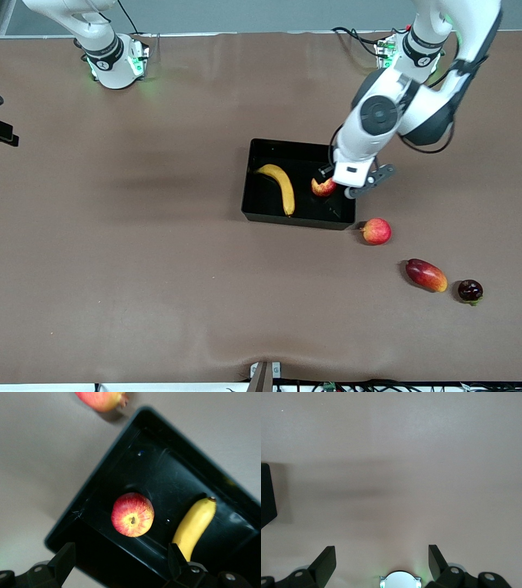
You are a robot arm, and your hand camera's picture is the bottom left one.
The fingertips would come level with the apple located at (x=132, y=515) after a forward move of 0.08 m.
From the lens, the banana located at (x=195, y=523) is about 0.27 m away.
With the gripper as reference, the banana located at (x=195, y=523) sits to the right.
Looking through the wrist camera, the vertical separation between the gripper's forward line and the apple located at (x=132, y=515) is 0.02 m up.
Lining my fingers up with the apple located at (x=132, y=515) takes a sideways move of 0.01 m right.
